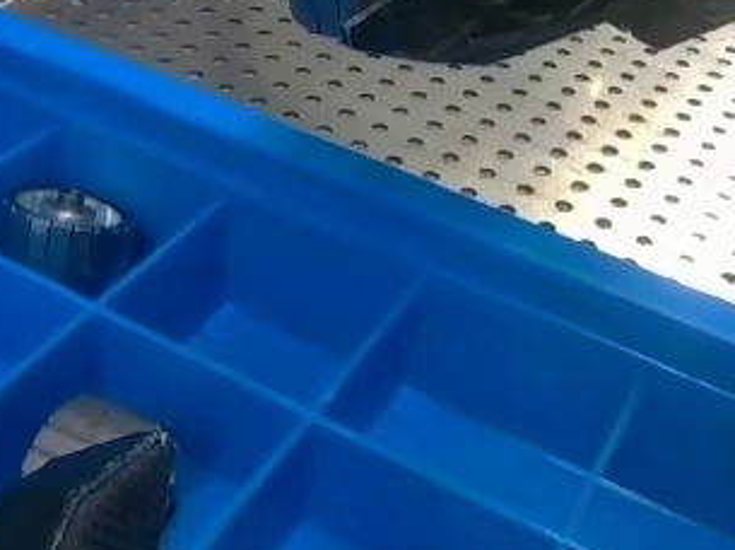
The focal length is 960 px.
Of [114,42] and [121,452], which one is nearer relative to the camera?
[121,452]

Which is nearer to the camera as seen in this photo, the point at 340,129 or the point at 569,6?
the point at 569,6

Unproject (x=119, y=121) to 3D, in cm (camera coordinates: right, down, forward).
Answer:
(-6.7, -4.1, 25.9)

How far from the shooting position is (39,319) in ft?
0.75

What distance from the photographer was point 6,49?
10.50 inches

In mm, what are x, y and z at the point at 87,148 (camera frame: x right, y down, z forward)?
(-78, -35, 267)

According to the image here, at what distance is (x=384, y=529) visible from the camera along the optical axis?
205mm

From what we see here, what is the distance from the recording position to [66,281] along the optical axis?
25.2 centimetres

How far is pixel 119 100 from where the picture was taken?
25.7 cm

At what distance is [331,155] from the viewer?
0.24 metres

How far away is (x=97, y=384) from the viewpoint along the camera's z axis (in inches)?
8.88

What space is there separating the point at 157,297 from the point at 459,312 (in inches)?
2.96

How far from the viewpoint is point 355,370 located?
0.710 feet

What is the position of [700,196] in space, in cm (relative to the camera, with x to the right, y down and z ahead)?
(12.6, -2.9, 36.8)

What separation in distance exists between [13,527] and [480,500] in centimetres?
12.9

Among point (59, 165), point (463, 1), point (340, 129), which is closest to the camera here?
point (463, 1)

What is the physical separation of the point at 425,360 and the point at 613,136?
0.633 feet

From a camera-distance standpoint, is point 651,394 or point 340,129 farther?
point 340,129

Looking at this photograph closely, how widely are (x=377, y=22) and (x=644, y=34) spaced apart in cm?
6.4

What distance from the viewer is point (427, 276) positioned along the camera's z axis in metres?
0.23

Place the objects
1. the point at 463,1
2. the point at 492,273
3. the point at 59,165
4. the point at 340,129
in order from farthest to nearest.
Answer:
the point at 340,129 > the point at 59,165 > the point at 492,273 > the point at 463,1

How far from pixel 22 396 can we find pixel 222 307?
6.9 cm

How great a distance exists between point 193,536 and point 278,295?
7.4 centimetres
